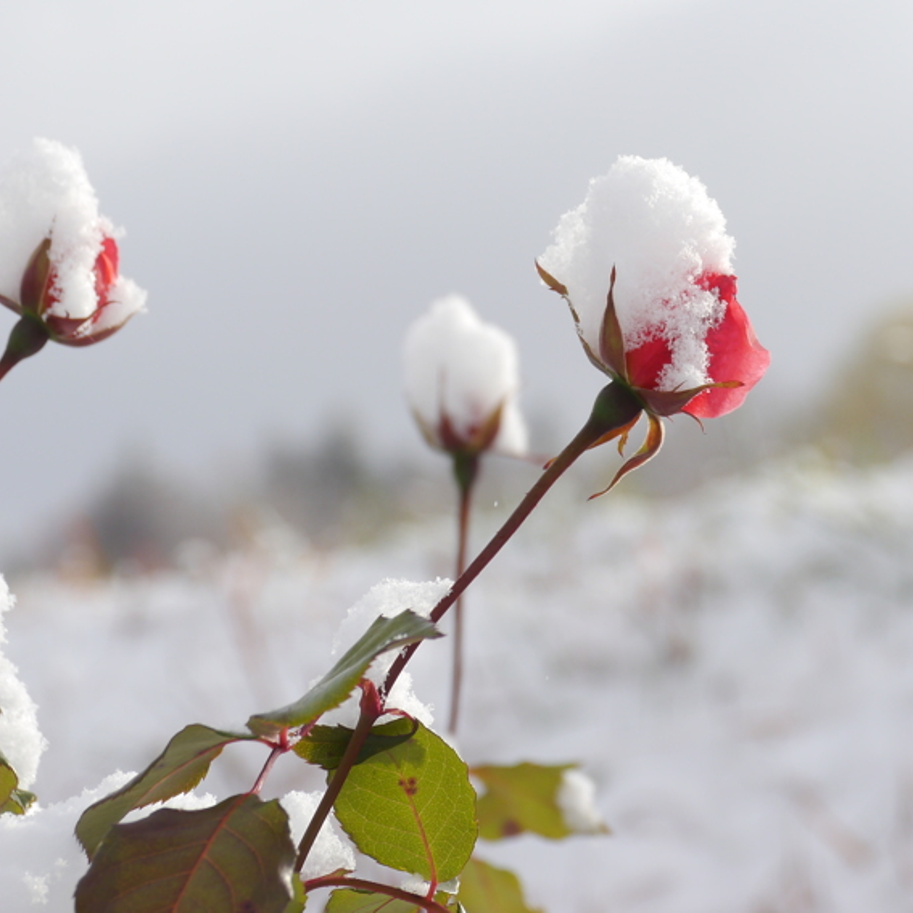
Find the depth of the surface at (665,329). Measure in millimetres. 303
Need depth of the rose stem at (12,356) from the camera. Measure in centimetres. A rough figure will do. 34
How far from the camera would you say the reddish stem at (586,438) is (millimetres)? 304
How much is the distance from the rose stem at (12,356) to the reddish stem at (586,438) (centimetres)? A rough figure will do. 13
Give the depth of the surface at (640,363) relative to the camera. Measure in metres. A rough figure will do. 0.30
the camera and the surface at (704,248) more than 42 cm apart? no
